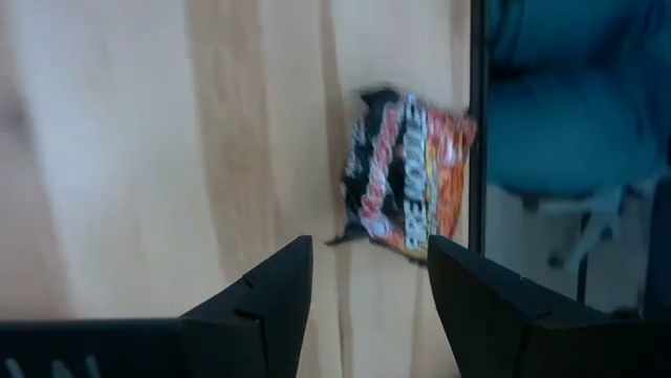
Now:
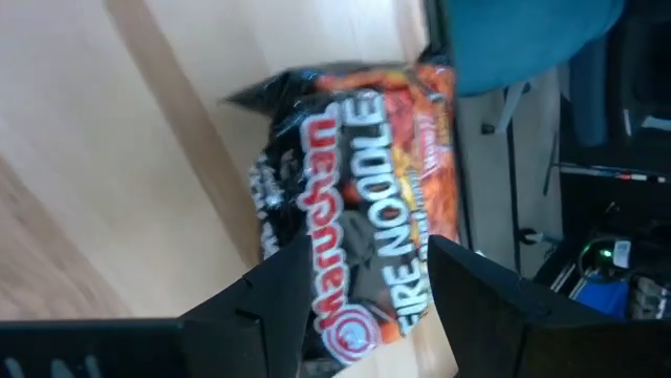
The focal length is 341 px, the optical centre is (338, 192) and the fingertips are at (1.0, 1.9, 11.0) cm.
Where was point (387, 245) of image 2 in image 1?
[409, 187]
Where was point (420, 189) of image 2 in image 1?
[438, 170]
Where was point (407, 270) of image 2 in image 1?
[417, 207]
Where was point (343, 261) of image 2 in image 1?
[384, 186]
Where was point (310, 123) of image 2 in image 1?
[389, 110]
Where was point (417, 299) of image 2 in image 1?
[419, 232]
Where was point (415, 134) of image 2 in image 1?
[441, 140]
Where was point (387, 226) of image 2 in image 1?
[413, 180]
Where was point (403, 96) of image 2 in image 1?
[439, 117]
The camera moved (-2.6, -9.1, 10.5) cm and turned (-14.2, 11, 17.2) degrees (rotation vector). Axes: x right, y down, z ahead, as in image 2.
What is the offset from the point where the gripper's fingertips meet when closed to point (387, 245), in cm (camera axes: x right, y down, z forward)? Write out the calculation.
Match in image 1: (409, 187)
Lens distortion: small
With the camera's turn undone = (409, 187) rotated by (14.2, -11, -17.2) degrees = (327, 91)
Parallax in y = 91 - 245 = -154 px
Pixels from centre = 91 - 192 = -101 px
Depth = (focal length × move down - pixels from centre × move ahead) / parallax = (341 × (-9.1) - (-101) × 10.5) / (-154) = (-3103.1 - (-1060.5)) / (-154) = -2042.6 / (-154) = 13.3 cm
Right of the camera = (x - centre x) × depth / focal length = (387 - 338) × 13.3 / 341 = 1.9 cm
Down from the camera = (y - centre y) × depth / focal length = (245 - 192) × 13.3 / 341 = 2.1 cm
From the fingertips = (right, down, depth) - fingertips = (1.9, 2.1, 13.3) - (1.0, 1.9, 11.0) = (0.9, 0.2, 2.3) cm
Between the fingers? no
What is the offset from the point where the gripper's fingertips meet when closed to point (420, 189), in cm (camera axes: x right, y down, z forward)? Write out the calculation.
Match in image 1: (438, 170)
Lens distortion: small
With the camera's turn undone = (438, 170) rotated by (14.2, -11, -17.2) degrees = (350, 65)
Parallax in y = 65 - 189 = -124 px
Pixels from centre = 65 - 192 = -127 px
Depth = (focal length × move down - pixels from centre × move ahead) / parallax = (341 × (-9.1) - (-127) × 10.5) / (-124) = (-3103.1 - (-1333.5)) / (-124) = -1769.6 / (-124) = 14.3 cm
Right of the camera = (x - centre x) × depth / focal length = (420 - 338) × 14.3 / 341 = 3.4 cm
Down from the camera = (y - centre y) × depth / focal length = (189 - 192) × 14.3 / 341 = -0.1 cm
From the fingertips = (right, down, depth) - fingertips = (3.4, -0.1, 14.3) - (1.0, 1.9, 11.0) = (2.4, -2.0, 3.3) cm
Between the fingers? no
